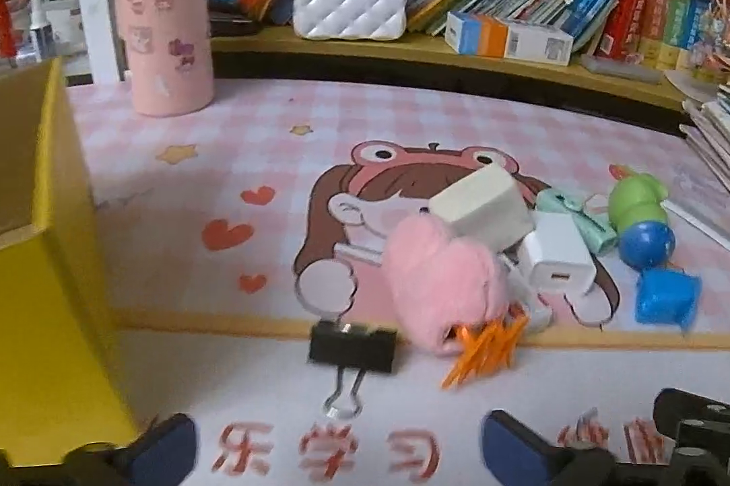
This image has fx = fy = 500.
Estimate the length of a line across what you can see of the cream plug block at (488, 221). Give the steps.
True size ≈ 5.1 cm
Endpoints: (462, 178), (505, 249)
Size in pixels = √((505 - 462)² + (249 - 178)²) = 83 px
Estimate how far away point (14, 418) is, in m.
0.168
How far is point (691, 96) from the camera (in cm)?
52.0
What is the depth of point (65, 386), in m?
0.172
